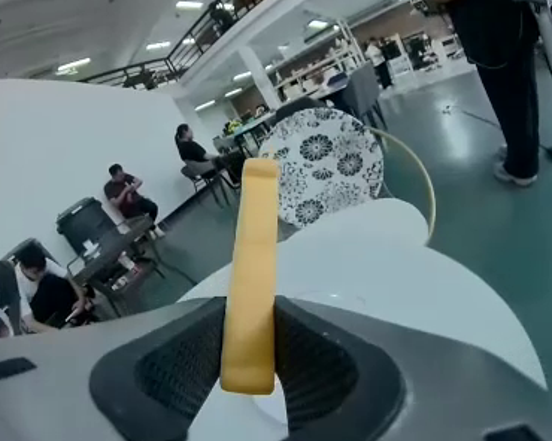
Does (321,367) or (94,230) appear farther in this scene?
(94,230)

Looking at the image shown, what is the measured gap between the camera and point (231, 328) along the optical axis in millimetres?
103

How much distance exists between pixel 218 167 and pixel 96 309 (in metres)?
2.119

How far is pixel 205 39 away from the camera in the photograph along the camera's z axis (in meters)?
3.997

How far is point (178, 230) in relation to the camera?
3.081 metres

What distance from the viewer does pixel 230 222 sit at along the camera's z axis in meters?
2.513

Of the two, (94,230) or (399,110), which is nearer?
(94,230)

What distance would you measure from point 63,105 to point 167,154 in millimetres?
1852

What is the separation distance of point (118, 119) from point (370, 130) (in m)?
3.778

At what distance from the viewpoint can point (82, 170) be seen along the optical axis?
91.71 inches

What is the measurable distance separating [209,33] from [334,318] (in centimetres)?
580.5

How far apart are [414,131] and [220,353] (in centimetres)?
268.4

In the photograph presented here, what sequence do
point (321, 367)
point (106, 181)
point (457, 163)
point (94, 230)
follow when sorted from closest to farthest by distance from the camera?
point (321, 367) → point (457, 163) → point (94, 230) → point (106, 181)

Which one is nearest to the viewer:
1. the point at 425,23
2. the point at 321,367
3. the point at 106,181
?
the point at 321,367

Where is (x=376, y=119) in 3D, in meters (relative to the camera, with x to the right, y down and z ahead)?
(1.237, -1.169, 2.469)

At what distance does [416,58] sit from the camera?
13.395ft

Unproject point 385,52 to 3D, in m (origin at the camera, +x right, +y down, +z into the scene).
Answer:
(2.755, -3.879, 4.328)

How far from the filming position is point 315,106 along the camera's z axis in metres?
1.475

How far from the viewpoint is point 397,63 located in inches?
165.90

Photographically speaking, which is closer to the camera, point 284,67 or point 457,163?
point 457,163

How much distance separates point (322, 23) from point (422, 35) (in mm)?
2340

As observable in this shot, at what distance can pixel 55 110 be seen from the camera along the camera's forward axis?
2.046 meters

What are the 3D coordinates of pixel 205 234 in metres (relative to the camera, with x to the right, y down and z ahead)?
(-0.815, 0.177, 2.551)
